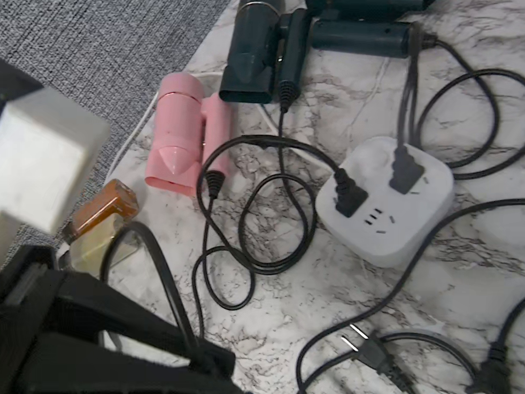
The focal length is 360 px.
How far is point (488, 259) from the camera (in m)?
0.290
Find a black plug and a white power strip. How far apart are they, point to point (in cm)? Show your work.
Black plug: at (490, 387), depth ≈ 23.9 cm
White power strip: at (387, 228), depth ≈ 31.0 cm
Offset in the image plane ≈ 11.0 cm
Depth offset = 31.0 - 23.9 = 7.1 cm
Total distance = √(offset in the image plane² + depth offset²) = √(11.0² + 7.1²) = 13.1 cm
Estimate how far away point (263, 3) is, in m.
0.487
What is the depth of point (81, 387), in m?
0.115
